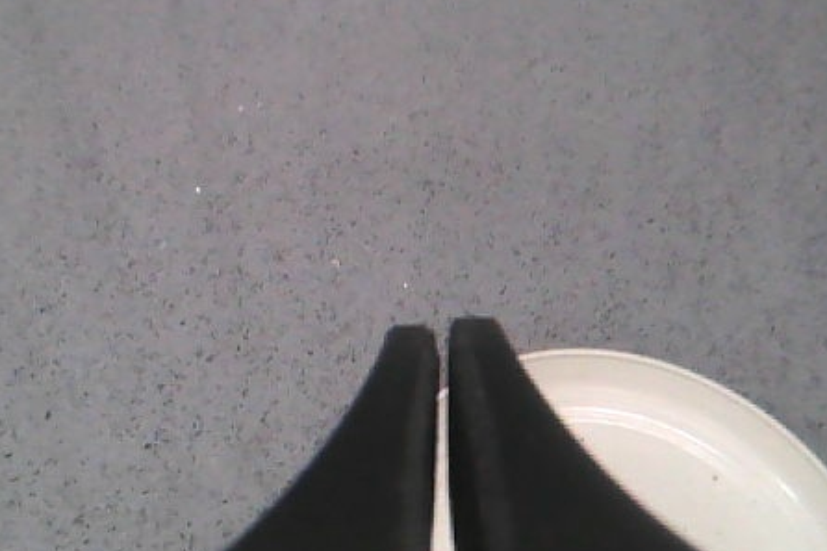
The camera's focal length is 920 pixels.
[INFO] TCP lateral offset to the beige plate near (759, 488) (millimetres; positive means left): -131
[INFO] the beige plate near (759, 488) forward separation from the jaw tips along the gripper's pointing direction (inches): 7.5
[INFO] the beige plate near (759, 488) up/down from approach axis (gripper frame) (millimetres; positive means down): 190
